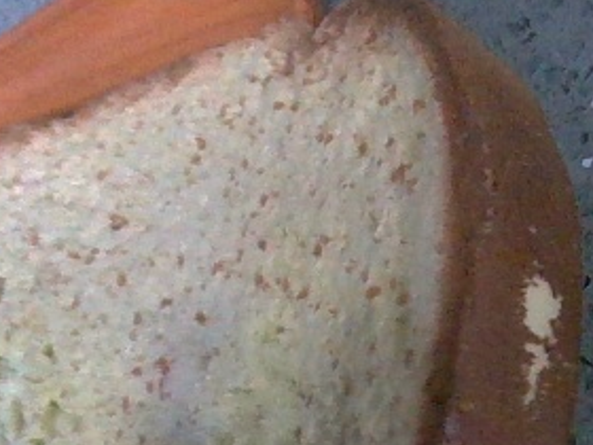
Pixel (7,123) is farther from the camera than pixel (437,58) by 12.8 cm.
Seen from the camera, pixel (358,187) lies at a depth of 9.2 cm.
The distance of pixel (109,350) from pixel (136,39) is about 8.3 cm.
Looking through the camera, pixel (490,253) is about 7.3 cm away.
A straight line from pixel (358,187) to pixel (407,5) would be 2.1 cm long.
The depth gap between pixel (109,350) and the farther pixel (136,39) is 5.7 cm.
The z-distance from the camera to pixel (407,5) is 9.4 cm.
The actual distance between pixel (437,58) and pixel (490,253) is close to 2.2 cm.
